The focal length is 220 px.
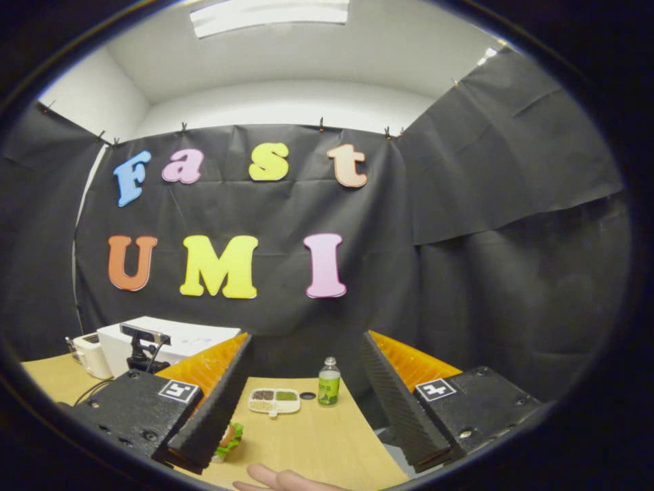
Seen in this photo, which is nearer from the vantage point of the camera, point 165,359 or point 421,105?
point 165,359

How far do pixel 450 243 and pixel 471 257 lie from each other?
12.3 centimetres

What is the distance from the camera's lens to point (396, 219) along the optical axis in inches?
39.02

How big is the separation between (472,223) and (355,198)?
1.773 ft

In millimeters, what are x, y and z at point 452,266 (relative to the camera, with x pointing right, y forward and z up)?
(491, 748, -90)

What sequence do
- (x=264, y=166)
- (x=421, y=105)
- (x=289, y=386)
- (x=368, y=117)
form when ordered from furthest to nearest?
1. (x=421, y=105)
2. (x=368, y=117)
3. (x=264, y=166)
4. (x=289, y=386)

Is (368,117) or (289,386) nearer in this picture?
(289,386)

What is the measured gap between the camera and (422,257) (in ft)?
3.010

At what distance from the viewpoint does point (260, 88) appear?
114.8 centimetres

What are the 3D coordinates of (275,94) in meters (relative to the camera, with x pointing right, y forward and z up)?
(-0.309, 1.143, 1.199)

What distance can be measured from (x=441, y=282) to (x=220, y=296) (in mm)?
927

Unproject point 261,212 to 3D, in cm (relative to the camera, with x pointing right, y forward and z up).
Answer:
(-29.0, 93.2, 16.9)

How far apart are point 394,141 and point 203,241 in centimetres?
118.2

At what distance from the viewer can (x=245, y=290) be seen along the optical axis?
2.803 feet

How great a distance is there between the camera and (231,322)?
0.816m

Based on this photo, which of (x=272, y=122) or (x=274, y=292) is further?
(x=272, y=122)

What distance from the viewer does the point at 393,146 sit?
42.75 inches

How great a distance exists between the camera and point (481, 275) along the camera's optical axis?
1.967 ft

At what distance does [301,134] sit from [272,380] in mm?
1331

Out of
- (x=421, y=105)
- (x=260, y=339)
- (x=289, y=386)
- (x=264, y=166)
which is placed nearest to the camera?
(x=289, y=386)

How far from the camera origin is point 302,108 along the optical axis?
1.146 m

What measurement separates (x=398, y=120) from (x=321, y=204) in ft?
3.396

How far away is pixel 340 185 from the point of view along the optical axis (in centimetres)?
100.5
